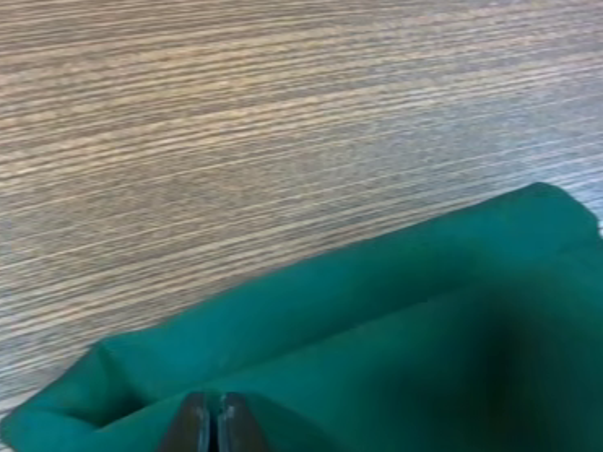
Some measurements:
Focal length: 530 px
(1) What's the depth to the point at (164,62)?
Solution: ~6.4 inches.
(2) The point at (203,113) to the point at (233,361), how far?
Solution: ~3.0 inches.
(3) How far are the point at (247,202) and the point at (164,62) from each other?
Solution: ~2.1 inches.
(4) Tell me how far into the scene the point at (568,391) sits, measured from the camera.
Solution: ~6.1 inches.
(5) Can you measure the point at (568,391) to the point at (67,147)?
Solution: ~6.1 inches.
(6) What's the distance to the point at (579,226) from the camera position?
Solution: ~6.9 inches.
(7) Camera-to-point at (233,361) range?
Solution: ~5.1 inches.
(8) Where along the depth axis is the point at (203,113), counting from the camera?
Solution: ~6.3 inches.
